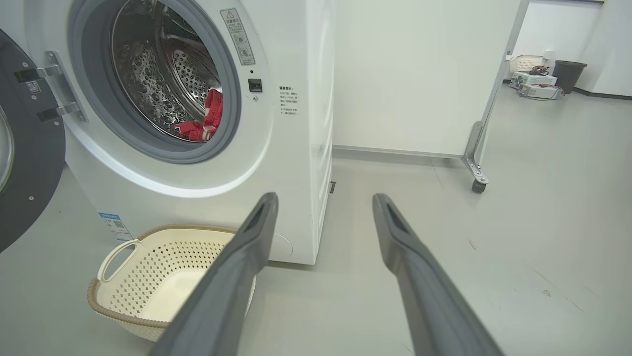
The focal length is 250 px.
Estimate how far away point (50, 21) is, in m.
0.36
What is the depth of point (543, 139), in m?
1.27
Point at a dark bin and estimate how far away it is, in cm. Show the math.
Location: (568, 74)
Endpoints: (554, 68), (576, 81)
Apparent span = √((576 - 554)² + (81 - 68)²) = 26 px
True span ≈ 21.1 cm
Depth = focal length · true span / apparent span = 250 · 21.1 / 26 = 202.9 cm
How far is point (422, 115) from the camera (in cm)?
90.5
